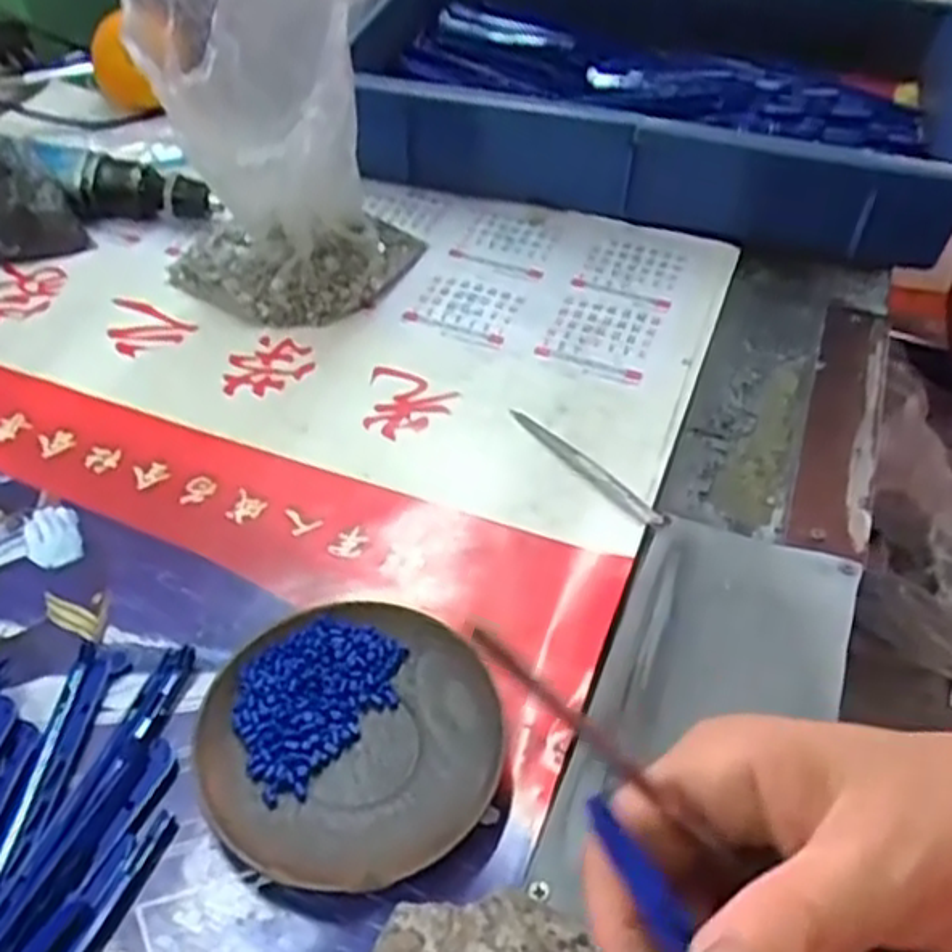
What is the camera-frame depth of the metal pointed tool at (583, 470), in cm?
47.9
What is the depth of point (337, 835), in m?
0.363
